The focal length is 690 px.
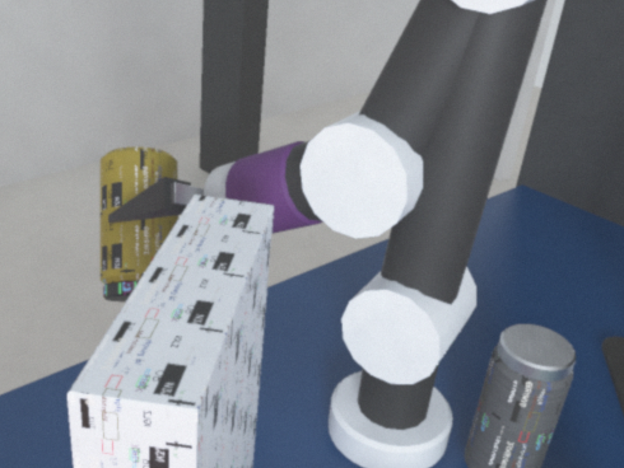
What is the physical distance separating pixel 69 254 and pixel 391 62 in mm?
2022

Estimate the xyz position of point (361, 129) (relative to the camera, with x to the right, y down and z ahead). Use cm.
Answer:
(3.5, -7.5, 49.1)

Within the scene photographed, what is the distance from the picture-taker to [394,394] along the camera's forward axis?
1.985 ft

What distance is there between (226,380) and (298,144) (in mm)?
282

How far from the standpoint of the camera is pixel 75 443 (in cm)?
29.8

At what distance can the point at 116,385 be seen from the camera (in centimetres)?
29.1

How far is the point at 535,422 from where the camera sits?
0.57 m

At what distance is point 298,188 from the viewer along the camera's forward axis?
55.9cm

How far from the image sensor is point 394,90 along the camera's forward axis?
49.1 cm

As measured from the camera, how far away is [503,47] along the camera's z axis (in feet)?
1.50

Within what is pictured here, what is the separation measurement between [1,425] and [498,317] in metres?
0.57

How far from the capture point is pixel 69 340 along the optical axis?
192.2cm

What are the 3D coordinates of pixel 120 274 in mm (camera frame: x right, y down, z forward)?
(-189, 40, 690)

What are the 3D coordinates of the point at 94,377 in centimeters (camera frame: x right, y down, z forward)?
(-9.2, 6.1, 29.5)

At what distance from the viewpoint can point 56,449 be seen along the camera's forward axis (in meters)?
0.61
